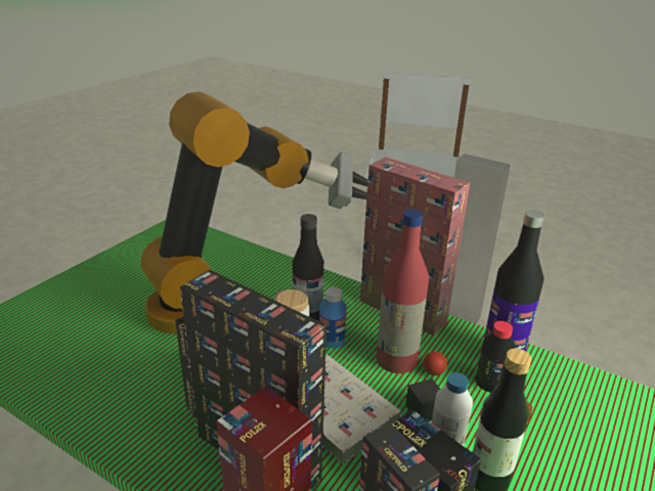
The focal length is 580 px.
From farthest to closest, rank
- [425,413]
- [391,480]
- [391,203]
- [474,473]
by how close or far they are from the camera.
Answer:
[391,203] > [425,413] > [474,473] > [391,480]

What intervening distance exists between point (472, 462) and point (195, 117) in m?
0.676

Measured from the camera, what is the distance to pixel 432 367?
101.0 cm

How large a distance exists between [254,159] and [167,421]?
0.507 meters

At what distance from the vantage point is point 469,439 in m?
0.911

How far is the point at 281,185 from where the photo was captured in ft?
4.061

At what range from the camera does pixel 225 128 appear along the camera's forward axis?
982 millimetres

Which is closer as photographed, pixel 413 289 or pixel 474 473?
pixel 474 473

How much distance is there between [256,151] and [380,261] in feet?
1.053

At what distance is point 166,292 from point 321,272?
28.7cm

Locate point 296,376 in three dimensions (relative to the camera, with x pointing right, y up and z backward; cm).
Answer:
(-3.7, -15.5, -68.7)

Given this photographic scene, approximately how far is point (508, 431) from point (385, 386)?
0.283 m

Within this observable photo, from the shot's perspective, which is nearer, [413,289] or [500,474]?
[500,474]

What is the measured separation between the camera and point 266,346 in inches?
27.49

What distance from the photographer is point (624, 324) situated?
2.519 m

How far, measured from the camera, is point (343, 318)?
1.066 meters

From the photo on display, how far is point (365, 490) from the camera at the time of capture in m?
0.738

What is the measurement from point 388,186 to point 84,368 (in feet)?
2.070

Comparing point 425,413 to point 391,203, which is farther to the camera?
point 391,203

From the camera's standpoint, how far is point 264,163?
117.1 centimetres

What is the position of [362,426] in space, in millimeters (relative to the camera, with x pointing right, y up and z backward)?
(54, -278, -894)

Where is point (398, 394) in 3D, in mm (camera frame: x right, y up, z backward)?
(121, -254, -992)

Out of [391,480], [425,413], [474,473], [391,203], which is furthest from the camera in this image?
[391,203]
